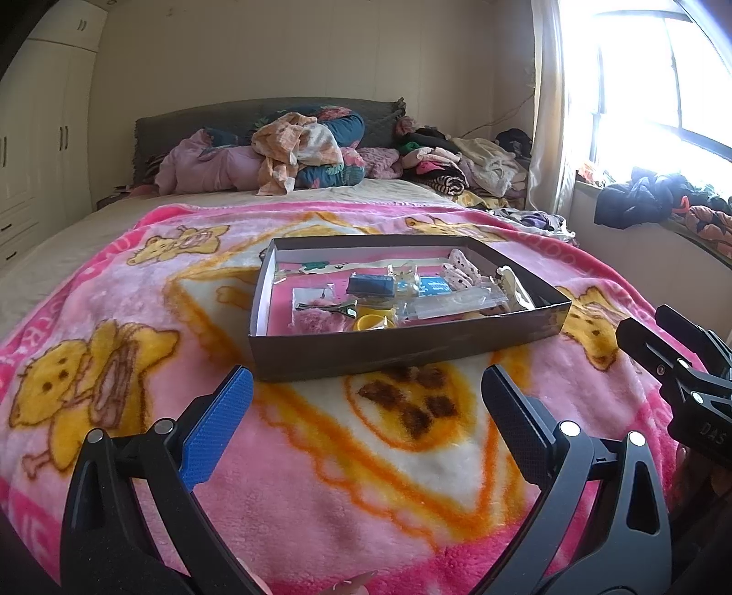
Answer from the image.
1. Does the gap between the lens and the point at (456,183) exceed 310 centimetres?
No.
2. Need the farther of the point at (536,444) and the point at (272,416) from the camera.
The point at (272,416).
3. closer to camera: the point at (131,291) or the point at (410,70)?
The point at (131,291).
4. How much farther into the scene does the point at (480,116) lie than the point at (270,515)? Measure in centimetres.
Approximately 196.3 centimetres.
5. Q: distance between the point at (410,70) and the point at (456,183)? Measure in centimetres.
Approximately 122.0 centimetres.
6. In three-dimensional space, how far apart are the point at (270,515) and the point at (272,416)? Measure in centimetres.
Approximately 6.7 centimetres.
